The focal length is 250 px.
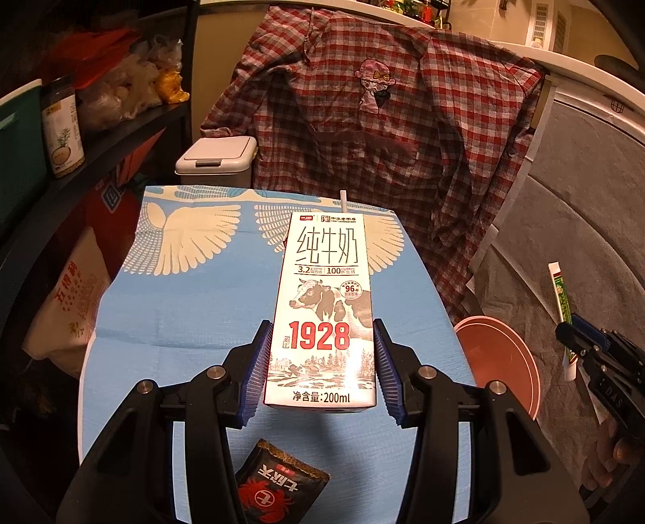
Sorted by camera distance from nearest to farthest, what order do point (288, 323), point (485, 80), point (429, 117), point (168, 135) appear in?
point (288, 323) < point (485, 80) < point (429, 117) < point (168, 135)

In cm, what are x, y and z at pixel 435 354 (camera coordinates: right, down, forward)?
(13.8, 11.4, 26.9)

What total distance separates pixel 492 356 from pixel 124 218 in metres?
0.859

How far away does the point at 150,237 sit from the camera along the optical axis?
1.073 feet

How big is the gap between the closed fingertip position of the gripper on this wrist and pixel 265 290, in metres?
0.197

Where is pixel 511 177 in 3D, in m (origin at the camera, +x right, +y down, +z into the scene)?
(0.432, -0.196, 0.423)

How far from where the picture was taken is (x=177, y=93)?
490mm

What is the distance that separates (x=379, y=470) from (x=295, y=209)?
0.398 meters

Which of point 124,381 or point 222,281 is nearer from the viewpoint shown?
point 124,381

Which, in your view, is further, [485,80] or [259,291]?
[485,80]

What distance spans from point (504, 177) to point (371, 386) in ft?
1.936

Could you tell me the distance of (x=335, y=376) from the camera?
0.097 meters

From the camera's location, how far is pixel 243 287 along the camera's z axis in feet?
1.005

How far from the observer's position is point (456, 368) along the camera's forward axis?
256mm

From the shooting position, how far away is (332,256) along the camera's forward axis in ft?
0.447

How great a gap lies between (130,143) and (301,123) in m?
0.485

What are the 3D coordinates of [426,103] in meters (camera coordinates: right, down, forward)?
(0.250, -0.384, 0.471)

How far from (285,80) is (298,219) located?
61.5 centimetres

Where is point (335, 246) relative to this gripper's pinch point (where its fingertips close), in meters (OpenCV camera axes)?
(0.007, -0.044, 0.010)

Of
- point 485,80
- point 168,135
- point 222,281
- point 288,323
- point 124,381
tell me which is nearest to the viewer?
point 288,323

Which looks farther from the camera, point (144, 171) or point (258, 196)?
point (144, 171)

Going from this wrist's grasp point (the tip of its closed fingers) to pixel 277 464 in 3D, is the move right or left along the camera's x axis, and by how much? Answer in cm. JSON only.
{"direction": "left", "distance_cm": 4.0}

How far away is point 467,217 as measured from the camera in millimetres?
535

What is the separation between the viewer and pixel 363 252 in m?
0.138

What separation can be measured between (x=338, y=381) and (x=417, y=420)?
0.041 meters

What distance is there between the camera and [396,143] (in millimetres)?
568

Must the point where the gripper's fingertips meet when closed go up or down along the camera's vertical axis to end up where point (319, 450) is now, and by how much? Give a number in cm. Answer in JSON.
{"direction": "down", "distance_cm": 13.8}
